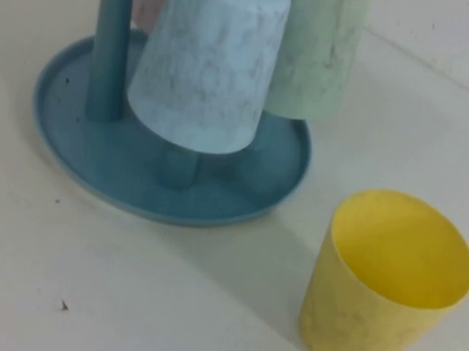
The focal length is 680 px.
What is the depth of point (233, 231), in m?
0.43
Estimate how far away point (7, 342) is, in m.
0.34
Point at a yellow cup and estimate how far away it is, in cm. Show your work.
Location: (394, 265)
Opposite edges: (308, 345), (439, 213)
Apparent span = sqrt((439 - 308)^2 + (345 - 213)^2) = 186 px
Real span ≈ 10.3 cm
Distance = focal length * real span / apparent span = 680 * 10.3 / 186 = 37.7 cm
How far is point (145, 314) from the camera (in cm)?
37.7
